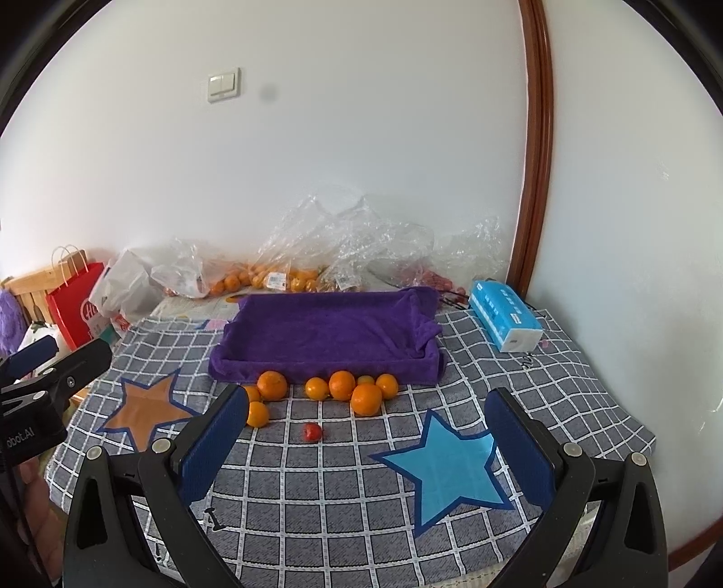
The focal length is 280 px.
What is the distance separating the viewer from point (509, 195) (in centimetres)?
63.3

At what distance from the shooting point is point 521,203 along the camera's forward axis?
64.2cm

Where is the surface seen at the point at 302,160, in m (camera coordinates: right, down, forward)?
(-0.150, -0.338, 0.566)

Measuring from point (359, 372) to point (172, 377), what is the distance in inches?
12.24

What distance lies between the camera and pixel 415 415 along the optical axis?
0.35 meters

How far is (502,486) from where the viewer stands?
0.815ft

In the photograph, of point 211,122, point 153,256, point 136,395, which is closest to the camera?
point 136,395

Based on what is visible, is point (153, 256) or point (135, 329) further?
point (153, 256)

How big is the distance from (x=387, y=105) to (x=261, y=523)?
29.92 inches

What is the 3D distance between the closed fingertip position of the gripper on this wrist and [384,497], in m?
0.21

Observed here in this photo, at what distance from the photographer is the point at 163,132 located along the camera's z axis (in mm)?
467

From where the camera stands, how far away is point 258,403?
32.0 centimetres

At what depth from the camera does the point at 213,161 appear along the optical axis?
537 millimetres

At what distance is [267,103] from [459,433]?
0.74 metres

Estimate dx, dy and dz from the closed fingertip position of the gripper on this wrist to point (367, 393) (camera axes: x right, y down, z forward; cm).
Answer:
(-0.2, 7.1, 21.1)

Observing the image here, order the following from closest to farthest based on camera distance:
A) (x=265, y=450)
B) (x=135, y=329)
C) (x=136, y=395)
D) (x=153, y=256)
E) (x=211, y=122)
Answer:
(x=265, y=450), (x=136, y=395), (x=135, y=329), (x=211, y=122), (x=153, y=256)

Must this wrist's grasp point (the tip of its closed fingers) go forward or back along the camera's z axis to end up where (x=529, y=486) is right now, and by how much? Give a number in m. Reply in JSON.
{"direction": "back", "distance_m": 0.065}

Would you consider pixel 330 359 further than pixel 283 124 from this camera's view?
No

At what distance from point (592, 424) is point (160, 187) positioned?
106.7cm

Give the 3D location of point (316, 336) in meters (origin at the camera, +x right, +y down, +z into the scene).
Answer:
(-0.089, 0.050, 0.478)

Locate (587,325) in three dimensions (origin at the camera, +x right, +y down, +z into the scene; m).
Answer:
(0.484, 0.039, 0.473)

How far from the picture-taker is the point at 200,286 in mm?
538

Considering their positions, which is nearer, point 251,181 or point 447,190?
point 251,181

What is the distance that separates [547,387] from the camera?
36.8 centimetres

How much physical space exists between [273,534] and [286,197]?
2.122 ft

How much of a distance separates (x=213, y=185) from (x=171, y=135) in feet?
0.66

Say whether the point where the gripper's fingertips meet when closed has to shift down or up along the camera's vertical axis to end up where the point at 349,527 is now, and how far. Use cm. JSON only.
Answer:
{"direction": "down", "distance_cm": 18.8}
